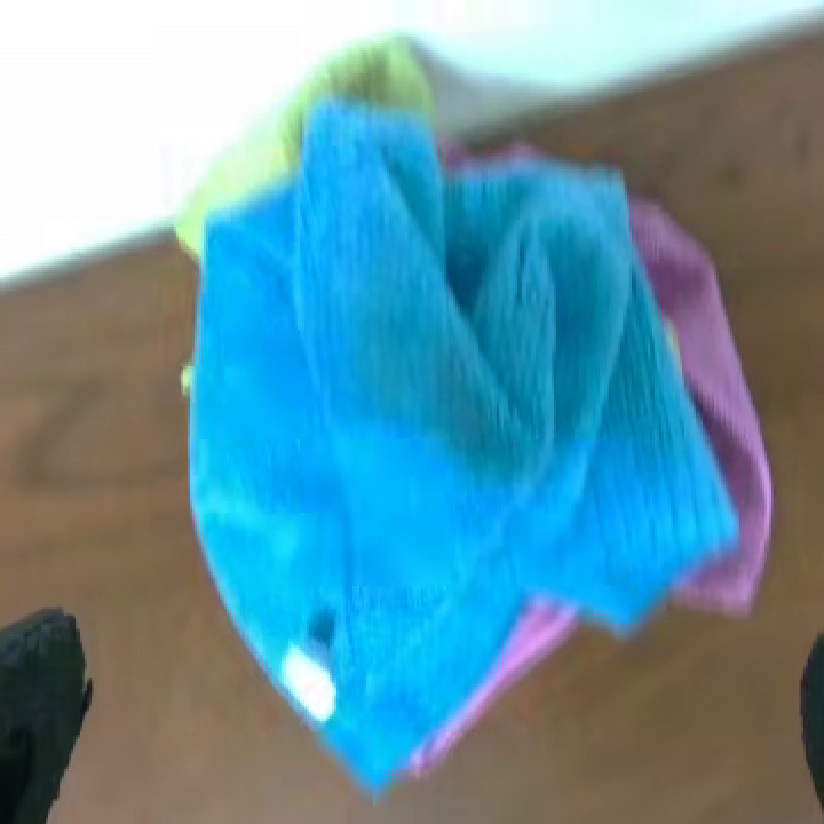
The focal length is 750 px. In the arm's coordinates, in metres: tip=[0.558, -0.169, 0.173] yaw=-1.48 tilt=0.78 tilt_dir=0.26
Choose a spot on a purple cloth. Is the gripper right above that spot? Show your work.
Purple cloth: pixel (717, 587)
Spot straight below the gripper: (516, 675)
Error right in the picture ≈ 0.069 m
Error up in the picture ≈ 0.029 m
Picture right, in the arm's axes = (cos(yaw), sin(yaw)) = (cos(-1.48), sin(-1.48)) = (0.091, -0.996)
Picture up, in the arm's axes = (-sin(yaw), cos(yaw)) = (0.996, 0.091)
Move = error right * picture right + error up * picture up = 0.069 * (0.091, -0.996) + 0.029 * (0.996, 0.091) = (0.035, -0.066) m
Goal = tip + move = (0.558, -0.169) + (0.035, -0.066) = (0.593, -0.235) m
Length of the move = sqrt(0.035^2 + (-0.066)^2) = 0.075 m
Lined up (within 0.02 m)? 0.075 >= 0.02, so no
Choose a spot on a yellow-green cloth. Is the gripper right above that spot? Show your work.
Yellow-green cloth: pixel (371, 76)
Spot straight below the gripper: (516, 675)
Error right in the picture ≈ -0.048 m
Error up in the picture ≈ 0.217 m
Picture right, in the arm's axes = (cos(yaw), sin(yaw)) = (cos(-1.48), sin(-1.48)) = (0.091, -0.996)
Picture up, in the arm's axes = (-sin(yaw), cos(yaw)) = (0.996, 0.091)
Move = error right * picture right + error up * picture up = -0.048 * (0.091, -0.996) + 0.217 * (0.996, 0.091) = (0.212, 0.068) m
Goal = tip + move = (0.558, -0.169) + (0.212, 0.068) = (0.770, -0.101) m
Length of the move = sqrt(0.212^2 + 0.068^2) = 0.223 m
Lined up (within 0.02 m)? 0.223 >= 0.02, so no
